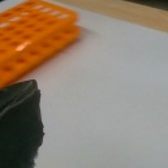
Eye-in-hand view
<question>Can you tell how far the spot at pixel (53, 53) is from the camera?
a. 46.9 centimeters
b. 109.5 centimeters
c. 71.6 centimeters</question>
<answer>a</answer>
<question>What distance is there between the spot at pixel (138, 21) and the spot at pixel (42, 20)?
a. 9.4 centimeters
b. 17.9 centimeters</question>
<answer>b</answer>
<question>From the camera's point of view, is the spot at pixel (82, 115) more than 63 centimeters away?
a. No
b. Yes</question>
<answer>a</answer>
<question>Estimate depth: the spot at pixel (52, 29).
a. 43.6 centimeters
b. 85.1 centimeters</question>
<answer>a</answer>
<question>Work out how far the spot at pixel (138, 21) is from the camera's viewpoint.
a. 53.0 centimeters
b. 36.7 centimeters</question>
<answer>a</answer>
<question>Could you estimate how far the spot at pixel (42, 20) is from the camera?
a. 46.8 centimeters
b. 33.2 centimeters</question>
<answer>a</answer>
